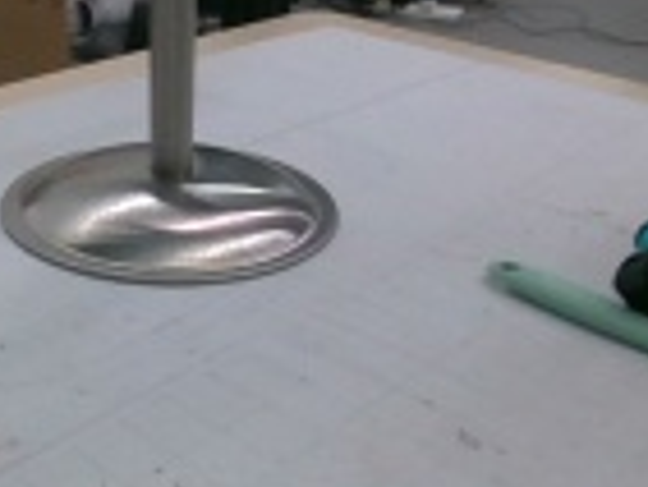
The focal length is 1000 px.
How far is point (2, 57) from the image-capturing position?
206.7 centimetres

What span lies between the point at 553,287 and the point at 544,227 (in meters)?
0.079

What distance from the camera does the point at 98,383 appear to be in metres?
0.325

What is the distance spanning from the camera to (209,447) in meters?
0.301

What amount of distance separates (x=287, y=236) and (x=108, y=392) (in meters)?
0.137

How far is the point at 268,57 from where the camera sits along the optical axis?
2.371 ft

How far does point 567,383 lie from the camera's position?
35.8 centimetres

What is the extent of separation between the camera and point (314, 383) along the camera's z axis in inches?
13.38

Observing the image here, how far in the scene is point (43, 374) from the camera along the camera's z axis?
0.326 m

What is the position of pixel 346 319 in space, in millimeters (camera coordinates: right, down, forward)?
(7, 29, 382)

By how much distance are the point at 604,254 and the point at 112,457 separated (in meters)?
0.258

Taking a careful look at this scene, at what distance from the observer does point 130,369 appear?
0.335m

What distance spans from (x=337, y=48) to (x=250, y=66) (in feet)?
0.294

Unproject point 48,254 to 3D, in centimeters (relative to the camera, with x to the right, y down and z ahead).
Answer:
(-11.4, 0.5, 40.0)

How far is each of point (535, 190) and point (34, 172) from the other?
24.9cm

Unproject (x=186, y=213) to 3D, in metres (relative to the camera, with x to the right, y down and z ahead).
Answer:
(-0.062, -0.013, 0.438)

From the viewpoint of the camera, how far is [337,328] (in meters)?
0.377
